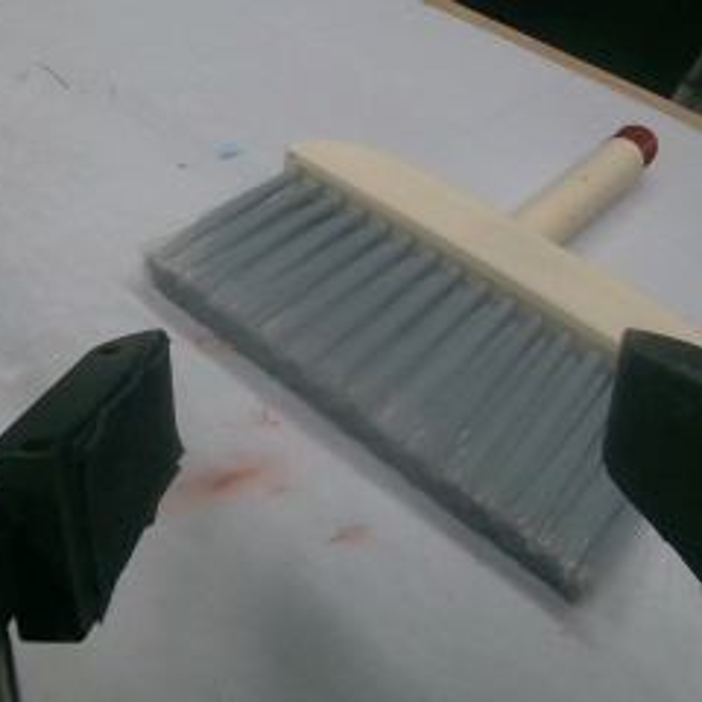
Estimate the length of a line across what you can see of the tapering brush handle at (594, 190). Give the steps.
Real size ~ 2.0 cm
Edges: (575, 167), (607, 205)
Apparent size = sqrt((607 - 575)**2 + (205 - 167)**2) = 50 px
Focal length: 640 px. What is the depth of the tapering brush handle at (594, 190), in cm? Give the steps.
Distance = focal length * real size / apparent size = 640 * 2.0 / 50 = 25.6 cm
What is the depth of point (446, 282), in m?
0.195
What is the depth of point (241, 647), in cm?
12.8
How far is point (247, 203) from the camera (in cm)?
20.4
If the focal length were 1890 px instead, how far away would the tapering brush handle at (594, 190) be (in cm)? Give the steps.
Distance = focal length * real size / apparent size = 1890 * 2.0 / 50 = 75.6 cm
